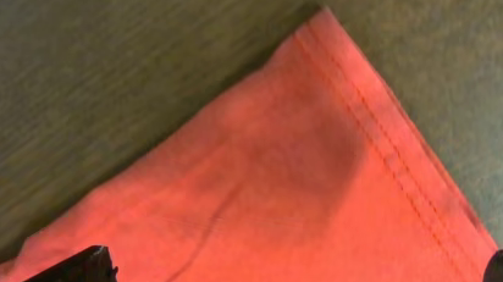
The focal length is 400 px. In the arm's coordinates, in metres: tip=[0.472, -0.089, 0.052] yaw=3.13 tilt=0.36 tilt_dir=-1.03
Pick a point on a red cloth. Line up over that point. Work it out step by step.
Red cloth: pixel (291, 230)
Going straight down, the gripper lands at: (329, 196)
Offset right in the image ≈ -0.015 m
Offset up in the image ≈ -0.015 m
Image right, in the arm's axes = (cos(yaw), sin(yaw)) = (cos(3.13), sin(3.13)) = (-1.000, 0.012)
Image up, in the arm's axes = (-sin(yaw), cos(yaw)) = (-0.012, -1.000)
Move = offset right × image right + offset up × image up = -0.015 × (-1.000, 0.012) + (-0.015) × (-0.012, -1.000) = (0.015, 0.015) m
Goal = tip + move = (0.472, -0.089) + (0.015, 0.015) = (0.487, -0.074) m
Distance to move = √(0.015² + 0.015²) = 0.021 m
Already lined up (within 0.02 m)? 0.021 ≥ 0.02, so no
